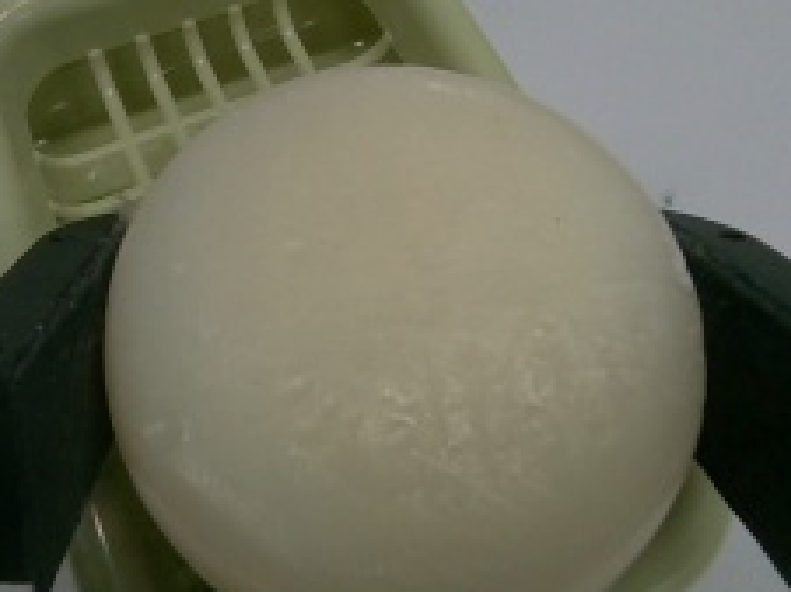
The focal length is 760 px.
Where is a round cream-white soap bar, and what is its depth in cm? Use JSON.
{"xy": [407, 359], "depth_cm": 6.9}
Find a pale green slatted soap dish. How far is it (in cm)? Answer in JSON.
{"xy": [103, 57], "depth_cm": 13.5}
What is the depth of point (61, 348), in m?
0.07
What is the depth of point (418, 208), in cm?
7.6
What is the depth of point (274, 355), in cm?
7.0
